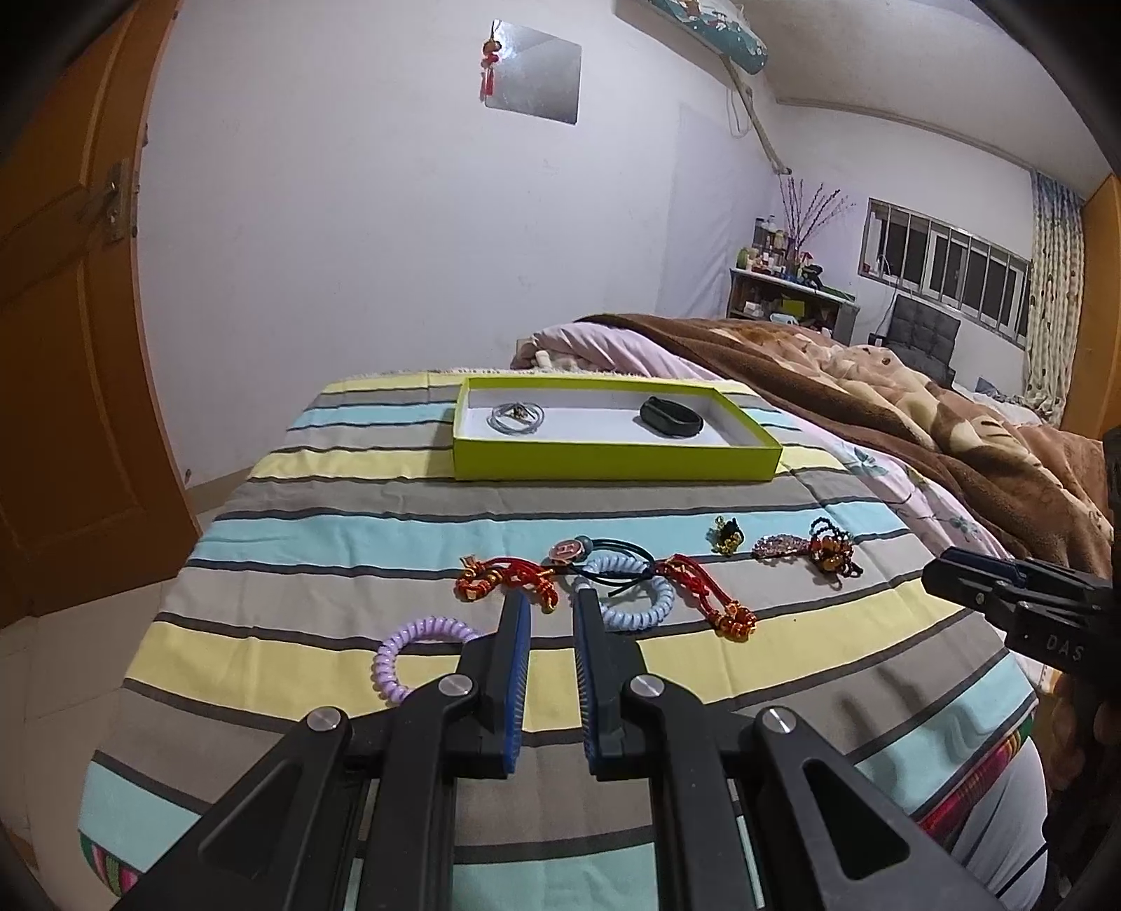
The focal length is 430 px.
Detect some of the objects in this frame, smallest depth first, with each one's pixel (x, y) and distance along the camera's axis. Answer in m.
1. purple coil hair tie: [385, 680], 0.170 m
2. light blue coil hair tie: [662, 591], 0.230 m
3. black cord bracelet: [566, 558], 0.240 m
4. small gold black trinket: [726, 537], 0.277 m
5. black wristband: [668, 418], 0.408 m
6. silver bracelet: [516, 418], 0.421 m

